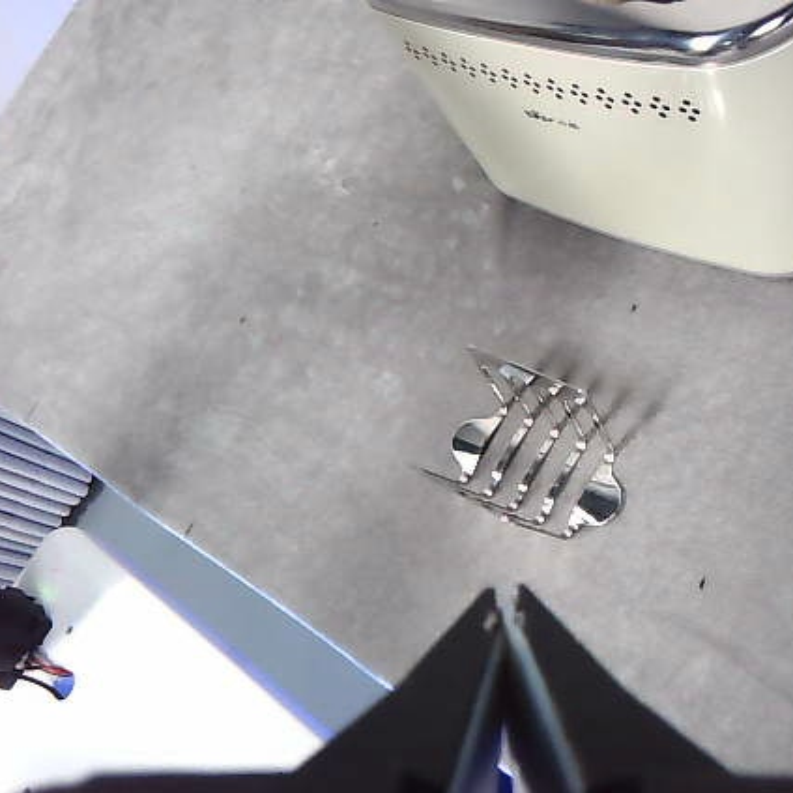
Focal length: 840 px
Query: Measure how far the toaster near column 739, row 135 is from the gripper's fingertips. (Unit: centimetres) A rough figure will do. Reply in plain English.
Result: Straight-line range from the fingertips to the toaster near column 739, row 135: 28 cm.
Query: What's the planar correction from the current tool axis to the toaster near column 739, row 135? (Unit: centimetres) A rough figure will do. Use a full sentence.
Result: The in-plane displacement from the gripper axis to the toaster near column 739, row 135 amounts to 9 cm right and 7 cm up.
